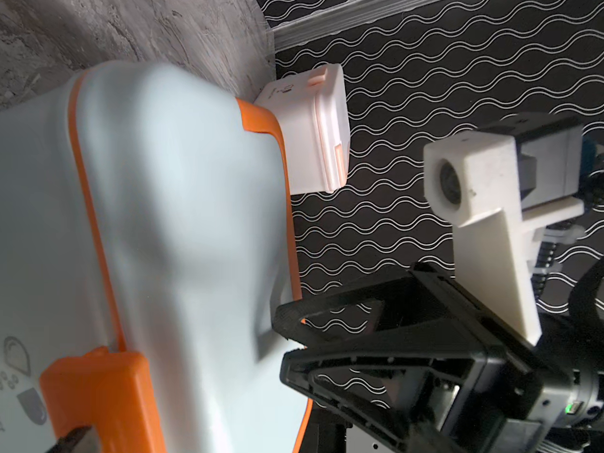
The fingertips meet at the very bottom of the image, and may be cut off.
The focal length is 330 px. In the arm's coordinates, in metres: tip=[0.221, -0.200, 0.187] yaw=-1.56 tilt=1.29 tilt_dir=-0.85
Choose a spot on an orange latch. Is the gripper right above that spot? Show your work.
Orange latch: at (108, 424)
Going straight down, the gripper lands at: (153, 433)
Offset right in the picture ≈ -0.009 m
Offset up in the picture ≈ 0.003 m
Picture right, in the arm's axes = (cos(yaw), sin(yaw)) = (cos(-1.56), sin(-1.56)) = (0.011, -1.000)
Picture up, in the arm's axes = (-sin(yaw), cos(yaw)) = (1.000, 0.011)
Move = offset right * picture right + offset up * picture up = -0.009 * (0.011, -1.000) + 0.003 * (1.000, 0.011) = (0.003, 0.009) m
Goal = tip + move = (0.221, -0.200) + (0.003, 0.009) = (0.224, -0.191) m
Distance to move = sqrt(0.003^2 + 0.009^2) = 0.009 m
Lined up (within 0.02 m)? 0.009 < 0.02, so yes
